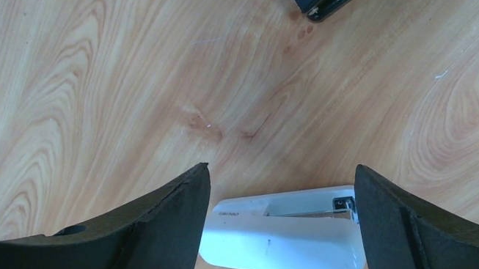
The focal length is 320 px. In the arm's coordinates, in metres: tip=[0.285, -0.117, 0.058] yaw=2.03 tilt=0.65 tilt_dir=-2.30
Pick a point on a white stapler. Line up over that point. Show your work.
White stapler: at (283, 236)
Going straight down, the gripper lands at: (303, 139)
Gap right in the picture ~ 0.001 m
Gap up in the picture ~ -0.039 m
Picture right, in the arm's axes = (cos(yaw), sin(yaw)) = (cos(2.03), sin(2.03)) = (-0.443, 0.896)
Picture up, in the arm's axes = (-sin(yaw), cos(yaw)) = (-0.896, -0.443)
Move = gap right * picture right + gap up * picture up = 0.001 * (-0.443, 0.896) + (-0.039) * (-0.896, -0.443) = (0.035, 0.018) m
New position = tip + move = (0.285, -0.117) + (0.035, 0.018) = (0.320, -0.099) m
Length of the move = sqrt(0.035**2 + 0.018**2) = 0.039 m
Lined up before the move (within 0.02 m)? 0.039 >= 0.02, so no
